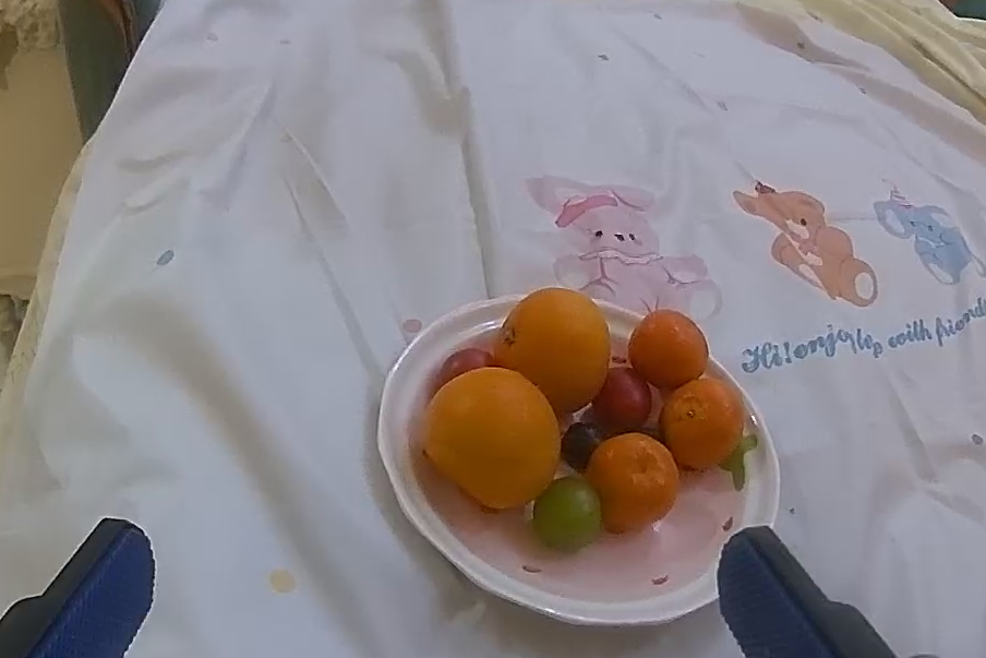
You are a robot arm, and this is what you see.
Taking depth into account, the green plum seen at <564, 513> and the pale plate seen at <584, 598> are 4 cm apart.
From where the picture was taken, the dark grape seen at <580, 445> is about 32 cm away.
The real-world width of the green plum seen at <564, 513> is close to 3 cm.
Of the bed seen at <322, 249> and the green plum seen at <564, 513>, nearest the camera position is the green plum.
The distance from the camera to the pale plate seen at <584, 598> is 25 cm.
